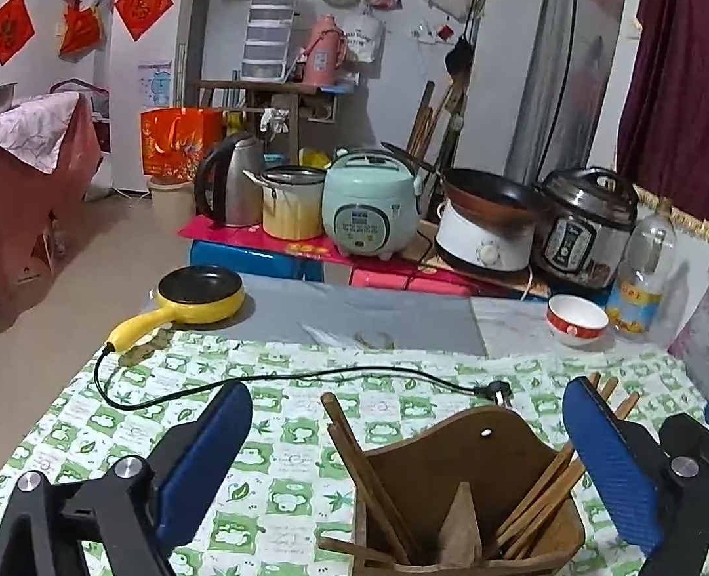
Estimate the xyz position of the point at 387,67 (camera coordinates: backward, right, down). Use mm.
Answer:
(-2051, 156, -1253)

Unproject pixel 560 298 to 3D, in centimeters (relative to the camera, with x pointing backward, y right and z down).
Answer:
(-69.3, 38.7, 2.3)

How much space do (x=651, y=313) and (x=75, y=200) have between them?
7.107ft

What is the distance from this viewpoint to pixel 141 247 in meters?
1.751

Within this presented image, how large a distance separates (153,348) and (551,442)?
1.824ft

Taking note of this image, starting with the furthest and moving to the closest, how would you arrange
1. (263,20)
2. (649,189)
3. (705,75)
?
(263,20) > (649,189) > (705,75)

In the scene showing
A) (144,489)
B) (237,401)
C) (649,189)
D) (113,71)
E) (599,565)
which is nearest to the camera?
(144,489)

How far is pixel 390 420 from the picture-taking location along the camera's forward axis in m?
0.465

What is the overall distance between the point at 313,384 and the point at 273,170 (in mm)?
574

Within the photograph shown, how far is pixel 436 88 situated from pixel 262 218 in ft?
5.296

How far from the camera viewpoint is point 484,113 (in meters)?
1.964

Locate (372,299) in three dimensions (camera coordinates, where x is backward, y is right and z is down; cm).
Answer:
(-75.8, 3.3, 2.2)

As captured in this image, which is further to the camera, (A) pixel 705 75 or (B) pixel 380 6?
(B) pixel 380 6

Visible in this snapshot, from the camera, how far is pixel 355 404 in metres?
0.484

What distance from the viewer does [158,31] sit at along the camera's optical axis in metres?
1.706

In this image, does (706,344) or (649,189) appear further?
(649,189)

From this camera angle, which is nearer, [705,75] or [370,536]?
[370,536]

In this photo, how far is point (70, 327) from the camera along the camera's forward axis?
1.220 meters

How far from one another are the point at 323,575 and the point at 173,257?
167.5cm

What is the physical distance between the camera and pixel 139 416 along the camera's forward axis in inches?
16.29

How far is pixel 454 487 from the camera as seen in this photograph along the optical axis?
0.240 metres

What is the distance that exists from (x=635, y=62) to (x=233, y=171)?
42.64 inches

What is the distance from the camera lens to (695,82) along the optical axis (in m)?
0.574
